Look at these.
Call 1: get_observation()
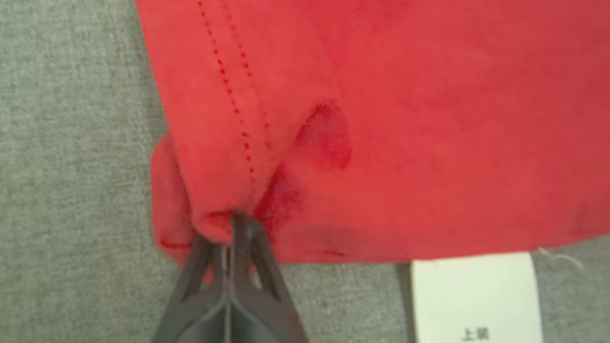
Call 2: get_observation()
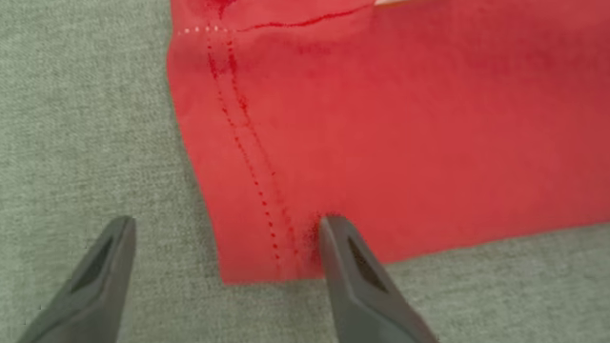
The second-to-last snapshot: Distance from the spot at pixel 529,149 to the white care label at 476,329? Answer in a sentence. They're about 44 mm apart.
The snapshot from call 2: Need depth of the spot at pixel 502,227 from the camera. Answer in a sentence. That's 126 mm.
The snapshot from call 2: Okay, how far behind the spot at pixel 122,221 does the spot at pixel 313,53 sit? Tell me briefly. Around 30 mm, I think.
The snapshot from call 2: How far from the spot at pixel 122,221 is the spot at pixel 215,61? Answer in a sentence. I'd say 50 mm.
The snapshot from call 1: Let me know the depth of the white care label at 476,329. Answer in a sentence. It's roughly 104 mm from the lens.
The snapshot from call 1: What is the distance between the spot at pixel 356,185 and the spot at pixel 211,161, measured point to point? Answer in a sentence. It comes to 34 mm.
